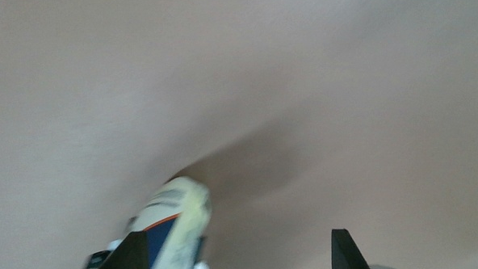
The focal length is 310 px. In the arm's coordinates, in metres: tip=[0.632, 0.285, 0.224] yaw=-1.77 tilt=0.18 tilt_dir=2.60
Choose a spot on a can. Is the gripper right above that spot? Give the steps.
Can: at (174, 230)
Spot straight below the gripper: (260, 119)
Offset right in the image ≈ -0.075 m
Offset up in the image ≈ -0.076 m
Image right, in the arm's axes = (cos(yaw), sin(yaw)) = (cos(-1.77), sin(-1.77)) = (-0.198, -0.980)
Image up, in the arm's axes = (-sin(yaw), cos(yaw)) = (0.980, -0.198)
Move = offset right × image right + offset up × image up = -0.075 × (-0.198, -0.980) + (-0.076) × (0.980, -0.198) = (-0.060, 0.089) m
Target = tip + move = (0.632, 0.285) + (-0.060, 0.089) = (0.572, 0.374) m
Length of the move = √((-0.060)² + 0.089²) = 0.107 m
Lined up (within 0.02 m)? 0.107 ≥ 0.02, so no
